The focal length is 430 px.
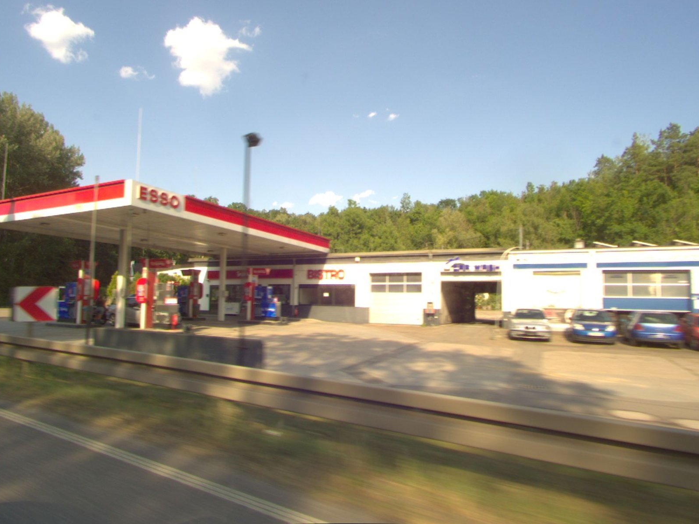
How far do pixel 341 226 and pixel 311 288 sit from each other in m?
43.8

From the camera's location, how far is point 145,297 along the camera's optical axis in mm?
18983

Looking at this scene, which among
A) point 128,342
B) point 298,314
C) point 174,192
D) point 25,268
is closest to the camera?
point 128,342

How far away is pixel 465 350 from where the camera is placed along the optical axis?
16.2m

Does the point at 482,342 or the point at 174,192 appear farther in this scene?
the point at 482,342

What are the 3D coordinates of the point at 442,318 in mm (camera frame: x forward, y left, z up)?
(27125, -5877, -3420)

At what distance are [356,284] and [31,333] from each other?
17271 millimetres

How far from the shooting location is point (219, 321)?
1022 inches

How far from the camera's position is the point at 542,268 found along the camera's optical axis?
2341 cm

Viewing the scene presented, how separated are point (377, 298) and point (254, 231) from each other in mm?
9598

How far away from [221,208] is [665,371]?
17.4 meters

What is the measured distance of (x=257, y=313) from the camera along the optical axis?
25199 mm

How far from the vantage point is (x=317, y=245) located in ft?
90.4

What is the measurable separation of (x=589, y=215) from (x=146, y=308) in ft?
247

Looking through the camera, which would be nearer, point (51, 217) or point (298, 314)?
point (51, 217)

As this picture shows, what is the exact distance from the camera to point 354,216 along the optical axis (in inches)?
2847

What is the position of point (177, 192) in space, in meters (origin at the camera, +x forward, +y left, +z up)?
(17.11, 6.91, 2.66)

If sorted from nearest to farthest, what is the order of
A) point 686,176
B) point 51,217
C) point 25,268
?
1. point 51,217
2. point 25,268
3. point 686,176

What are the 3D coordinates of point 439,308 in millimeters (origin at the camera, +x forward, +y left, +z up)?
(25725, -5385, -2661)

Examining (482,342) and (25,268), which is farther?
(25,268)

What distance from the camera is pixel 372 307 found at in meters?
27.8

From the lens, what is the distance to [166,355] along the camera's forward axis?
32.4 ft

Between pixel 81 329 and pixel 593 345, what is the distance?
2286cm
